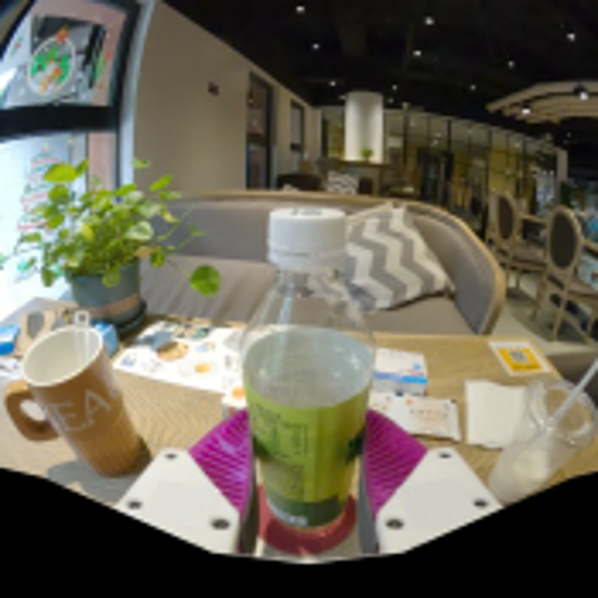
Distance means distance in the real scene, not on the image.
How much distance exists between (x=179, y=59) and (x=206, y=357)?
235.6cm

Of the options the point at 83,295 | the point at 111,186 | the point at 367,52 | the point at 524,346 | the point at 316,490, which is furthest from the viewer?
the point at 367,52

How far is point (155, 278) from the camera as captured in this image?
1.19m

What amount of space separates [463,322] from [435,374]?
676mm

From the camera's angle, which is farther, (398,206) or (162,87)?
(162,87)

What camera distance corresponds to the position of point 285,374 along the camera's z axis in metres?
0.10

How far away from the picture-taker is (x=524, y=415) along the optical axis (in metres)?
0.18

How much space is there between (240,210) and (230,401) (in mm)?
1217

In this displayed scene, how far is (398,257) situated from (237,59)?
9.997ft

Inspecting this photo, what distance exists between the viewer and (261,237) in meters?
1.37

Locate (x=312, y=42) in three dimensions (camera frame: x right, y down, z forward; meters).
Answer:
(0.153, -3.647, 3.043)

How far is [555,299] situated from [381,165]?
9.763ft

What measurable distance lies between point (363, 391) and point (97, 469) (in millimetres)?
277

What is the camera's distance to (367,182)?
367.6cm

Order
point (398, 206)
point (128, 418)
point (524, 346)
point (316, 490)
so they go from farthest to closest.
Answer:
point (398, 206), point (524, 346), point (128, 418), point (316, 490)

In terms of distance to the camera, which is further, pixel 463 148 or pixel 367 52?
pixel 463 148

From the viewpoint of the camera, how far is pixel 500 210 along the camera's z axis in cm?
225.0

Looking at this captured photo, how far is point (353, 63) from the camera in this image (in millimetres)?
3640

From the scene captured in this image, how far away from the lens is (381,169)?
393.8cm

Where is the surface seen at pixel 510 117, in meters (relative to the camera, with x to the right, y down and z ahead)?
(4.214, -3.618, 3.915)

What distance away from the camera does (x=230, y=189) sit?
297.5cm

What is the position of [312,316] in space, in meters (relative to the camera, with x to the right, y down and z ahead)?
(0.005, 0.006, 0.100)

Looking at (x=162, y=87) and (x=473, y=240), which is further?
(x=162, y=87)
